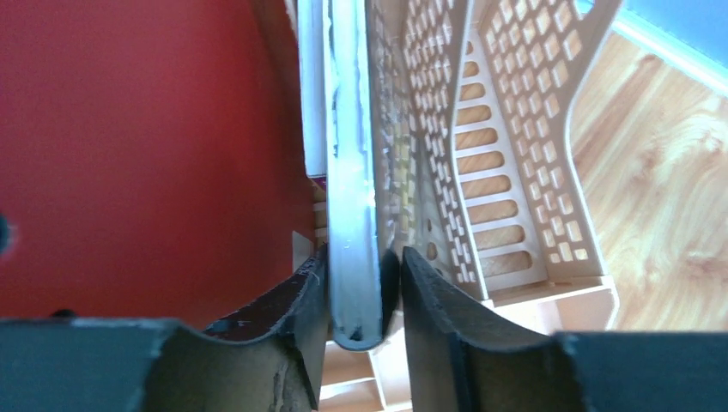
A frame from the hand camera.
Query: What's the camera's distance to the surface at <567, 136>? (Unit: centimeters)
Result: Depth: 25.6 cm.
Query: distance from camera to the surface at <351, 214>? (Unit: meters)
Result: 0.117 m, roughly.
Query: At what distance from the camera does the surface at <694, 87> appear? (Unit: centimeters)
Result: The surface at <694, 87> sits about 35.8 cm away.
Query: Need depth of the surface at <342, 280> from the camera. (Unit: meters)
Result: I'd estimate 0.116 m.
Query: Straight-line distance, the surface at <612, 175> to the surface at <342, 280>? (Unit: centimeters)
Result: I'd say 33.1 cm.
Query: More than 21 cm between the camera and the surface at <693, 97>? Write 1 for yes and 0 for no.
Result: 1
